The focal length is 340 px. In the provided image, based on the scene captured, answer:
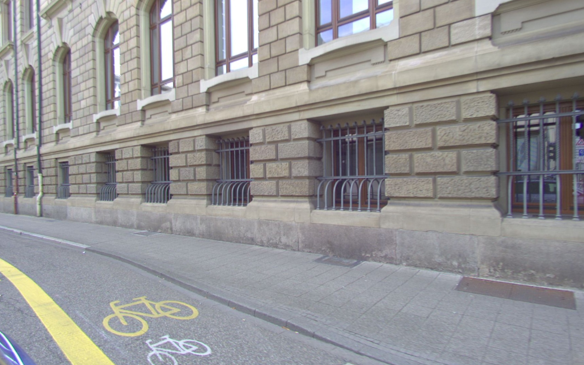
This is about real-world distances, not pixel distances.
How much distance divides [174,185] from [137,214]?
6.71 feet

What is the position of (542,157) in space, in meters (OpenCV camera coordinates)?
(3.82, -0.36, 5.29)

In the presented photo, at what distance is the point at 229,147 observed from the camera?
8758 millimetres

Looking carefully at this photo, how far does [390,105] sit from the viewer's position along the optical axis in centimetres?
610

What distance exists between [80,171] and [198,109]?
24.8ft

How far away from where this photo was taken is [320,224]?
6.62 meters

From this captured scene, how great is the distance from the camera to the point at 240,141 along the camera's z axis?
357 inches

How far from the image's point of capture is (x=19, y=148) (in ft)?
59.4

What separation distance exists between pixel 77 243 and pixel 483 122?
9528mm

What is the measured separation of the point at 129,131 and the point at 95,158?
296 centimetres

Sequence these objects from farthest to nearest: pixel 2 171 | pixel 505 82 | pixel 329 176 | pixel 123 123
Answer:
pixel 2 171, pixel 123 123, pixel 329 176, pixel 505 82

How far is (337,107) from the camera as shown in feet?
21.2

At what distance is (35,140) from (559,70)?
66.4 ft

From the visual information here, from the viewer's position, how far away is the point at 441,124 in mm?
5417

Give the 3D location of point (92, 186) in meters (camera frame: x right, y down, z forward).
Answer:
(-7.61, 0.16, 12.74)

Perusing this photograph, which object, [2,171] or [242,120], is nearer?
[242,120]

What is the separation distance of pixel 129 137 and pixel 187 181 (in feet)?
10.6

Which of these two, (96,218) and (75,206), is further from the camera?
(75,206)

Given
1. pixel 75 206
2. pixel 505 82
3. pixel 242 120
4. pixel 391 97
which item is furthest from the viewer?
pixel 75 206

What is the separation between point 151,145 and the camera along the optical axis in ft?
36.6

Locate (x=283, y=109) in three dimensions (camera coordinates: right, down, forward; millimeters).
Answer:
(-178, -1497, 7203)

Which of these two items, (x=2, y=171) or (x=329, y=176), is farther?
(x=2, y=171)

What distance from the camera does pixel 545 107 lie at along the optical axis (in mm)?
5235
